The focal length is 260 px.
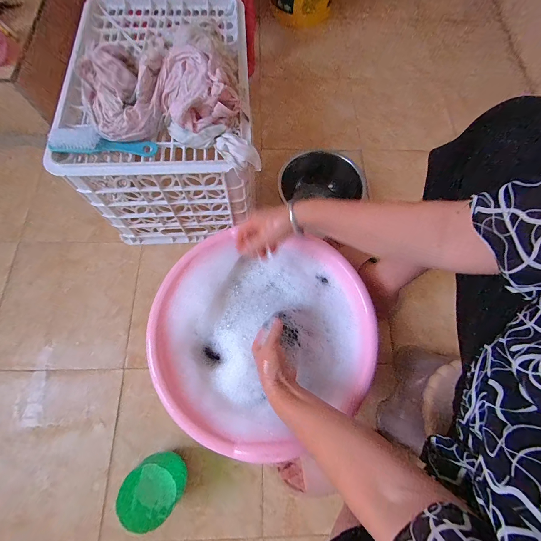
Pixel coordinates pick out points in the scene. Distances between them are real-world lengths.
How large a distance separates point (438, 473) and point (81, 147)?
0.660 metres

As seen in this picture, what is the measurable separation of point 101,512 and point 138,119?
0.702m

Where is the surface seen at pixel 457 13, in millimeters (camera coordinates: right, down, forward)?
(746, -1023, 1042)

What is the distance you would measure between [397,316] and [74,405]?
0.747 m

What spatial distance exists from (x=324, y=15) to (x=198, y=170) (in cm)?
104.7

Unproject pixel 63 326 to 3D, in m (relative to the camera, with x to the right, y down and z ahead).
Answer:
(-0.471, 0.126, 0.593)

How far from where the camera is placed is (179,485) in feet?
1.450

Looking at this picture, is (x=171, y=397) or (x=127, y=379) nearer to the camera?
(x=171, y=397)

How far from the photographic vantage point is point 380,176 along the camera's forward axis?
775 mm

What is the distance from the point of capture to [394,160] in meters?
0.788

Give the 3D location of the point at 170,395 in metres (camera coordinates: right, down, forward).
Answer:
(-0.160, 0.200, 0.418)

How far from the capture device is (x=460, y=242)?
0.280 meters

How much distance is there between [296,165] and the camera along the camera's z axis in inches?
27.16

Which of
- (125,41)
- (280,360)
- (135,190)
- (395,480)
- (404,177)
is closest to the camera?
(395,480)

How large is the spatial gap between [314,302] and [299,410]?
0.674 feet

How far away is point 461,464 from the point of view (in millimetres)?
274

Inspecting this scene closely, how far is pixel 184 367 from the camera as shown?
17.80 inches

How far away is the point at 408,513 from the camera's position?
22.9cm

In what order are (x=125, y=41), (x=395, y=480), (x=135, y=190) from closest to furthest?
(x=395, y=480) < (x=135, y=190) < (x=125, y=41)

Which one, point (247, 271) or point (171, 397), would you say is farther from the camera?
point (247, 271)

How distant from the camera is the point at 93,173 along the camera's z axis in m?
0.422

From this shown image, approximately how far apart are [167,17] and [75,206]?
1.614ft

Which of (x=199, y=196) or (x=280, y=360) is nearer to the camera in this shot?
(x=280, y=360)
